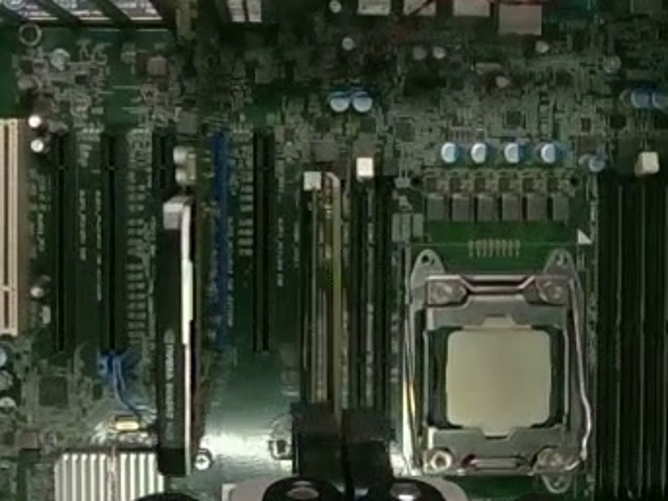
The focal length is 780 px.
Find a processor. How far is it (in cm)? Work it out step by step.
Location: (497, 371)
Edges: (498, 320), (498, 435)
Apparent size = 435 − 320 = 115 px
True size ≈ 4.8 cm
Distance from the camera = focal length × true size / apparent size = 780 × 4.8 / 115 = 32.6 cm
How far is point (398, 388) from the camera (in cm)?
31.9
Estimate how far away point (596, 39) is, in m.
0.324
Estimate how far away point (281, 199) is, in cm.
31.9
